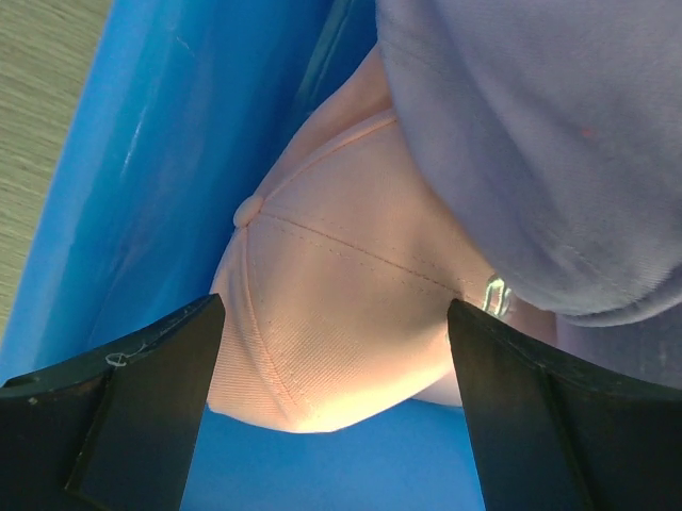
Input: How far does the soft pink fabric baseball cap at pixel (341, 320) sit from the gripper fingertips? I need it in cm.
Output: That's about 0.9 centimeters.
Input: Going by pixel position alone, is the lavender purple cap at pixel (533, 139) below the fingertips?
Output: No.
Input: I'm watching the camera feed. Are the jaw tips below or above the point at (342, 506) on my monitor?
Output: The jaw tips appear above the point at (342, 506) in the frame.
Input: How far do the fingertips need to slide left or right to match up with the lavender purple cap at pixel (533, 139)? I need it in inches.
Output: Estimate: 2.1 inches to the right.
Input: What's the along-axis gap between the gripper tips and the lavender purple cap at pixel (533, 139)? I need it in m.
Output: It's 0.011 meters.
